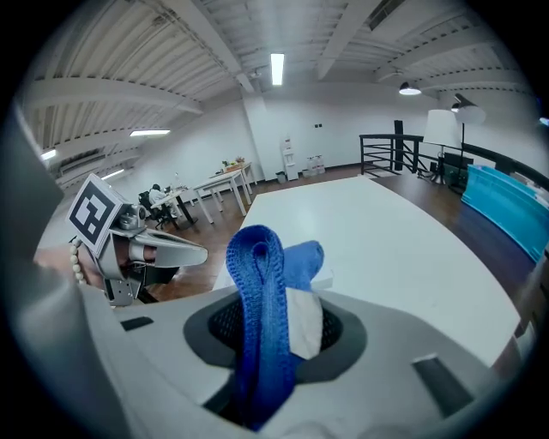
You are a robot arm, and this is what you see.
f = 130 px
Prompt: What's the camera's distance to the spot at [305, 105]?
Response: The camera is 2.52m from the spot at [305, 105].

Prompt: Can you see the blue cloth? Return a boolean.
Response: true

